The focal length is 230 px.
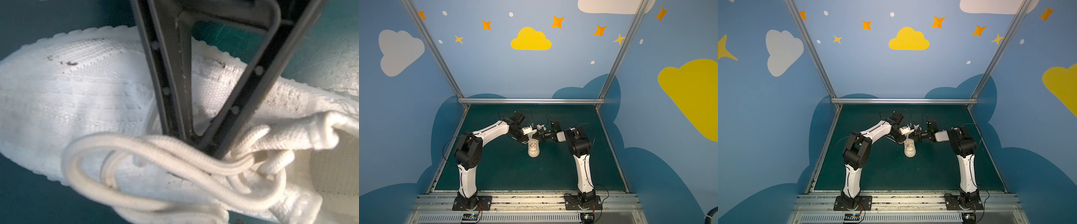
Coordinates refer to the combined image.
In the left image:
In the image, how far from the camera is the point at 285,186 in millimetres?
86

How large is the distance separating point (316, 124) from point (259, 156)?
0.085 feet

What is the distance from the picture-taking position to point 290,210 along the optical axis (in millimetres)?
84

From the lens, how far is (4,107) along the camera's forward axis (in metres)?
0.128

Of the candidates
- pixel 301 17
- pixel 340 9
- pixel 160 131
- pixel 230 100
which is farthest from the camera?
pixel 340 9

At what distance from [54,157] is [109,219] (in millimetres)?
61

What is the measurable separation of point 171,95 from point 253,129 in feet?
0.115

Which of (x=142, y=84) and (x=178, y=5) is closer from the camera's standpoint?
(x=178, y=5)

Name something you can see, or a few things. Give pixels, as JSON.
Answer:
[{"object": "cream laces", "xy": [154, 157]}]

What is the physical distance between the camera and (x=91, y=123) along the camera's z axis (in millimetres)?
120

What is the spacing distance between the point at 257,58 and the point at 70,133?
0.095 m

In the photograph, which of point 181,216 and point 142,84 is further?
point 142,84

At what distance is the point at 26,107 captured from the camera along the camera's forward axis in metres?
0.125

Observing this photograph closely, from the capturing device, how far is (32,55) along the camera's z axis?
126 mm

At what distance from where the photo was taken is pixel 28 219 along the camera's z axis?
171 mm

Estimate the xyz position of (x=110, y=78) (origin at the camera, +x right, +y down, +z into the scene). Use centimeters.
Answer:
(-3.1, -1.5, 11.8)

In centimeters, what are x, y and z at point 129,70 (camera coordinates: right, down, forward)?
(-2.3, -1.9, 11.6)

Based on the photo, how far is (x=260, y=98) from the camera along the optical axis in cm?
7.0
